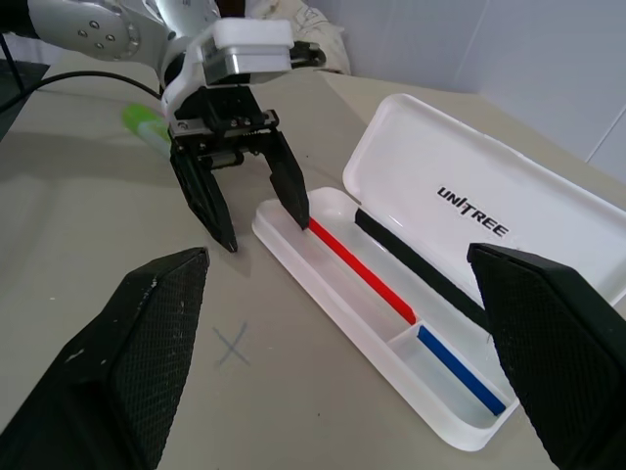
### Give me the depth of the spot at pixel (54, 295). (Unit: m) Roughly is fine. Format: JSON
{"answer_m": 0.21}

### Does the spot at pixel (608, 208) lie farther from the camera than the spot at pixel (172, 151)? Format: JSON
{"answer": false}

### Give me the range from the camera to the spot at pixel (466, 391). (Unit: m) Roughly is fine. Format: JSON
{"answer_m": 0.22}

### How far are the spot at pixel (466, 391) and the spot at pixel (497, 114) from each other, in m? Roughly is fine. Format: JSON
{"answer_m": 0.74}

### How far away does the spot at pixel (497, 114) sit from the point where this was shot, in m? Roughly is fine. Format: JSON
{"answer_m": 0.80}

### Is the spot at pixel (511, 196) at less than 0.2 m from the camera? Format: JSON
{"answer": false}

